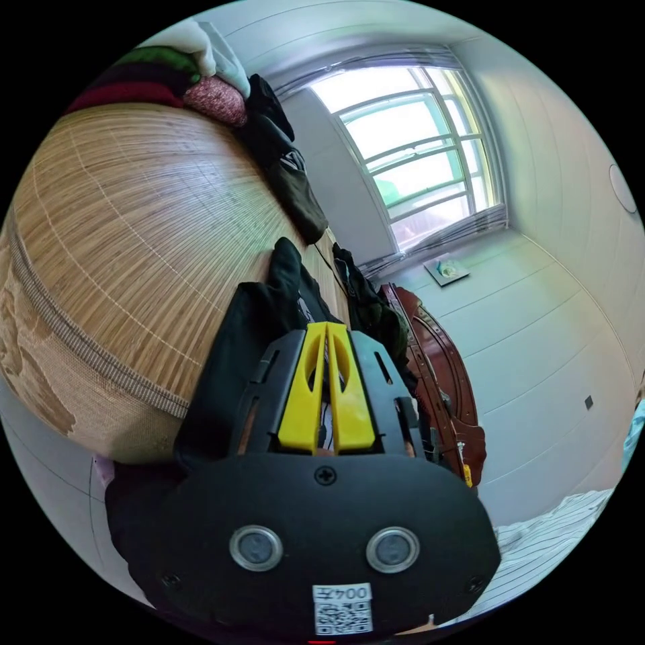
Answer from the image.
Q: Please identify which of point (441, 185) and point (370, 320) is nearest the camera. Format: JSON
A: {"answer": "point (370, 320)"}
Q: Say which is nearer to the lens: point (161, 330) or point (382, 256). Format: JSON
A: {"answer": "point (161, 330)"}
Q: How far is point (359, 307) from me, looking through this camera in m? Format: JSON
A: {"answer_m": 1.04}
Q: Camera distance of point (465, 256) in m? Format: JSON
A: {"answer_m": 2.27}
